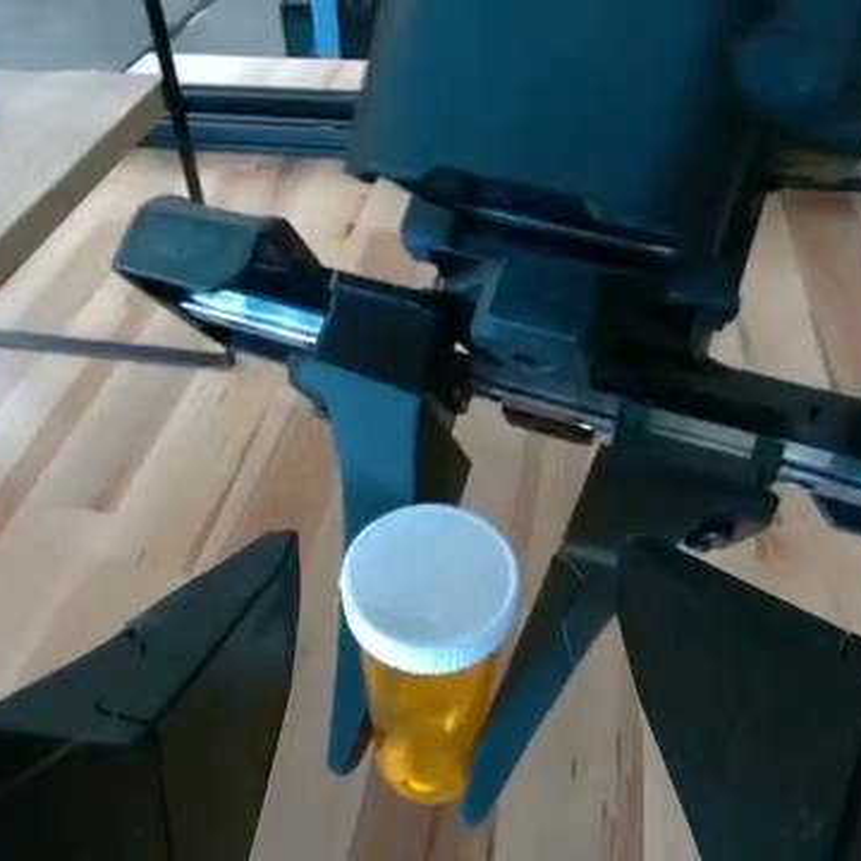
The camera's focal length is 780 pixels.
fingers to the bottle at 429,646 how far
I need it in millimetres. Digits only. 12
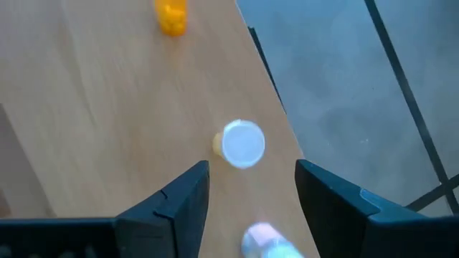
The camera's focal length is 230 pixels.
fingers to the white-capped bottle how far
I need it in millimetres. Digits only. 27
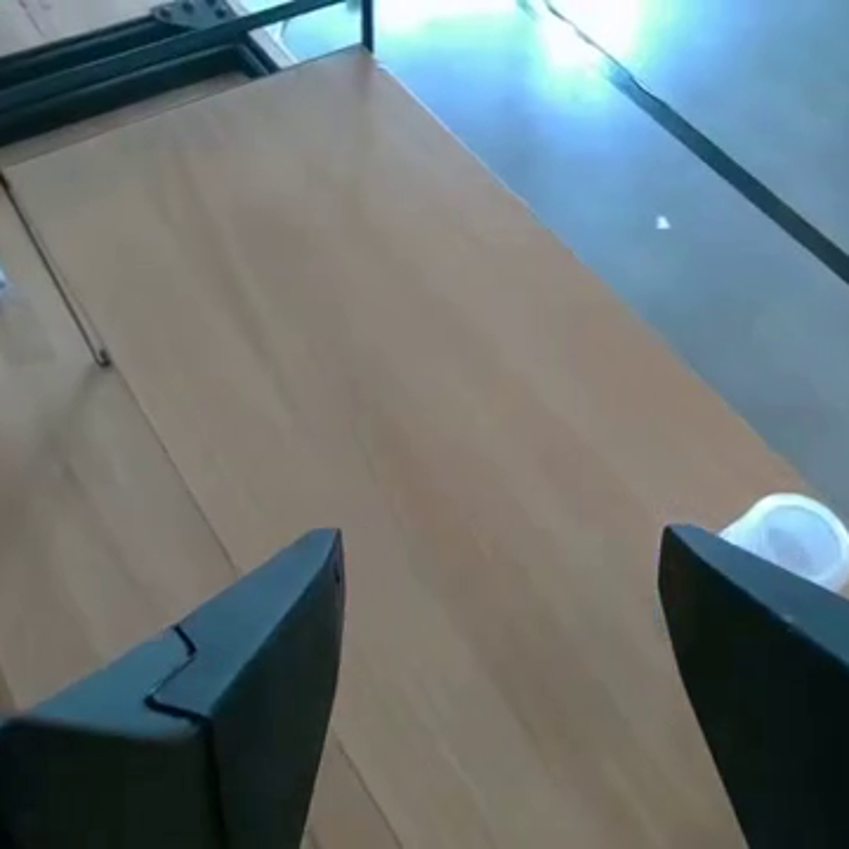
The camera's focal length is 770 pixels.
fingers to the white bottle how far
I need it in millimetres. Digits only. 143
